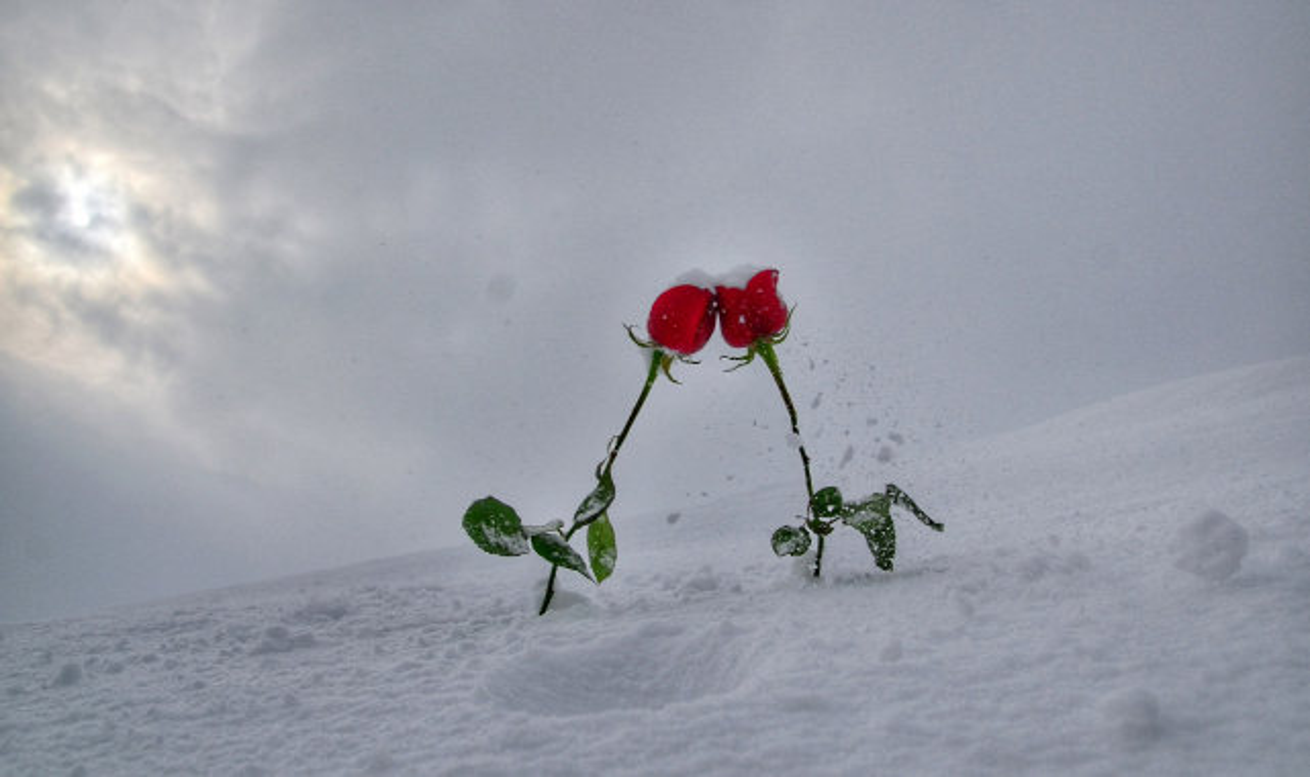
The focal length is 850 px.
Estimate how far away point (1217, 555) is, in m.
0.496
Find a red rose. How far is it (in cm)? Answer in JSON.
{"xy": [753, 309], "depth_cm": 58.9}
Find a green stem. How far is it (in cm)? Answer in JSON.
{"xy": [607, 465], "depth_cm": 61.7}
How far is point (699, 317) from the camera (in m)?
0.588
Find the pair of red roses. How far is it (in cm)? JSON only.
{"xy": [718, 305], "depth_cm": 60.5}
